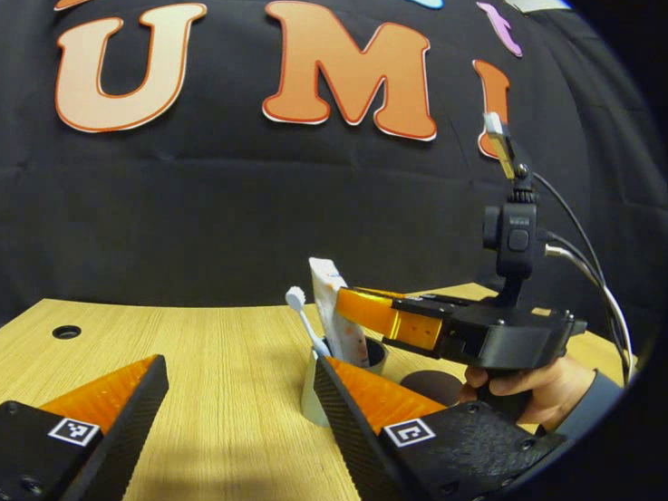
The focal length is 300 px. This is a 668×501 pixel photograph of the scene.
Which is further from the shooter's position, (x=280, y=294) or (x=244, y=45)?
(x=280, y=294)

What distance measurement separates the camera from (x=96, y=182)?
383mm

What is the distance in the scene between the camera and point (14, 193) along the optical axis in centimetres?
29.5

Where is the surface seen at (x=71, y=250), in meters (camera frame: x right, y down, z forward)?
(-0.510, 0.008, 0.400)

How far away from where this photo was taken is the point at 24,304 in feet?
1.170

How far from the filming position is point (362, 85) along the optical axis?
1.701 feet

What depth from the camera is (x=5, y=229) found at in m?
0.299

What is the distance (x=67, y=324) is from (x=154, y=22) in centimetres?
71.3

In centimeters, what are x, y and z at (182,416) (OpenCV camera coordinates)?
(-14.8, 21.8, 24.4)

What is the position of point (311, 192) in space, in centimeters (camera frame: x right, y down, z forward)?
(-4.1, -12.7, 55.5)

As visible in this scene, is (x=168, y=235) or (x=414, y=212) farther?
(x=414, y=212)

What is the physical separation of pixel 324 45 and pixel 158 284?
66.5 cm

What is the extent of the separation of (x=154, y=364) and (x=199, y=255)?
0.434 meters

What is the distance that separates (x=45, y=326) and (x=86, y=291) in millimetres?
141

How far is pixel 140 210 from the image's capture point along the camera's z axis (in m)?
0.437

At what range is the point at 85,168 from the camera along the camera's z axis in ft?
1.199

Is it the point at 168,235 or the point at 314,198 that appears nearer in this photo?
the point at 168,235

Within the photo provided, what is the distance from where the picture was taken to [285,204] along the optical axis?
1.778 feet

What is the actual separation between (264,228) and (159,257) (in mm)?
218

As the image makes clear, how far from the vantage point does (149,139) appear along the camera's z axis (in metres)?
0.402

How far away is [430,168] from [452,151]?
0.094m
